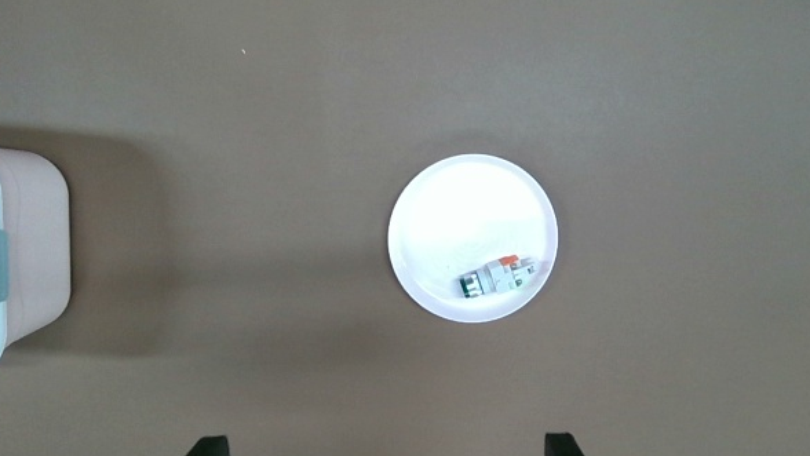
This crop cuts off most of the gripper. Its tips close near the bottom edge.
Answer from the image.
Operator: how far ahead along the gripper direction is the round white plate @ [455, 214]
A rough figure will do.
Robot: 17 inches
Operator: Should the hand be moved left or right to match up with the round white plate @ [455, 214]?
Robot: right
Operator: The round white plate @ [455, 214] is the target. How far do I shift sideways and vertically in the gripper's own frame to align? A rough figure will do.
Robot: right: 2 inches, up: 2 inches
